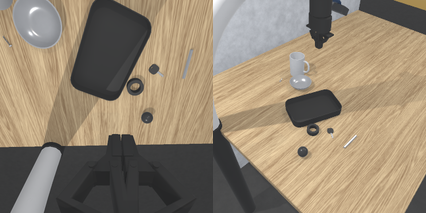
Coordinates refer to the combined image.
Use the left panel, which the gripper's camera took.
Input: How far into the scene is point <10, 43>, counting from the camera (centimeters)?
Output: 39.6 centimeters
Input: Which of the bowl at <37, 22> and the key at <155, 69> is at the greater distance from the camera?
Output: The key
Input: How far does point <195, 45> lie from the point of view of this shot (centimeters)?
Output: 38.8 centimeters
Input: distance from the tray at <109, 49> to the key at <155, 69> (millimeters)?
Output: 146 millimeters
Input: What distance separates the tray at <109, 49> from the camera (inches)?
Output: 15.6 inches
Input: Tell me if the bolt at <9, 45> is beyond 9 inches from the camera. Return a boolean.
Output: True
